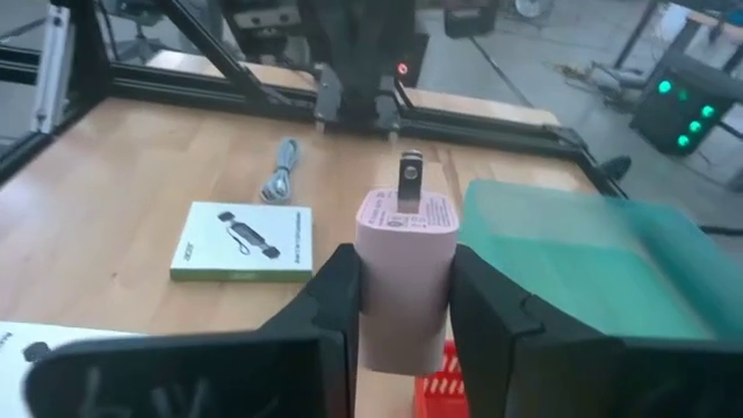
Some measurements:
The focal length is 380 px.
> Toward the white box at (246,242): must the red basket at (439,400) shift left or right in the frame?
left
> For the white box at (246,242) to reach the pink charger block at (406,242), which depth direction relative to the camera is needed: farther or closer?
closer
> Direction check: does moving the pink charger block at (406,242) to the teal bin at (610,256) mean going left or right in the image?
right
